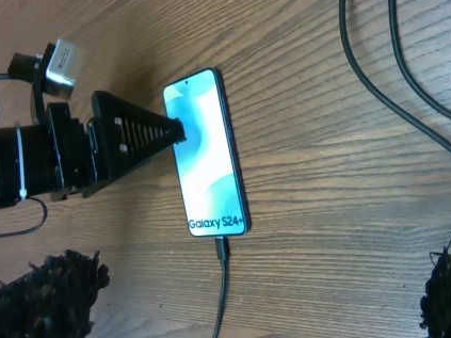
Prompt: Before I go further, how long is the phone at (206, 155)? Give it in millimeters.
Response: 156

Prompt: Please report the distance between the lens and the phone at (206, 155). Give it in millimeters.
Response: 334

